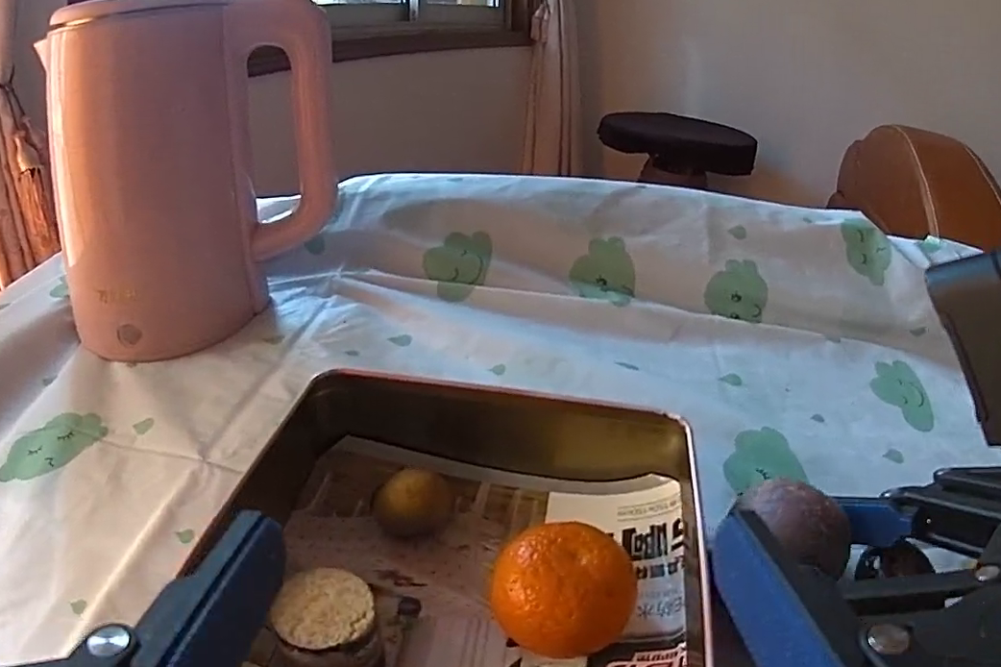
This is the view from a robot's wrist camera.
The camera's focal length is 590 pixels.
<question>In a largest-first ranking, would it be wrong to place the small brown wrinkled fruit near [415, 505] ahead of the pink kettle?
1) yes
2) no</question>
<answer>1</answer>
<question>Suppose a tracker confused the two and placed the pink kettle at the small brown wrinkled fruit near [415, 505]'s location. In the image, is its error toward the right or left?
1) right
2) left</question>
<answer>1</answer>
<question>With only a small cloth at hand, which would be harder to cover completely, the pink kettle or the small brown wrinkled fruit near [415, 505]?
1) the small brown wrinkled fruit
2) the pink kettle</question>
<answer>2</answer>
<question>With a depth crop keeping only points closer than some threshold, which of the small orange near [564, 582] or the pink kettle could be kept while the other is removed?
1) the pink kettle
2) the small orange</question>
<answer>2</answer>
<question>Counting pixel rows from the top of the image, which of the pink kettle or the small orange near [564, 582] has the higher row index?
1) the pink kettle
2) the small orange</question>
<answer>2</answer>
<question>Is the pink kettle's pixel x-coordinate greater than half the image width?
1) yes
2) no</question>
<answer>2</answer>
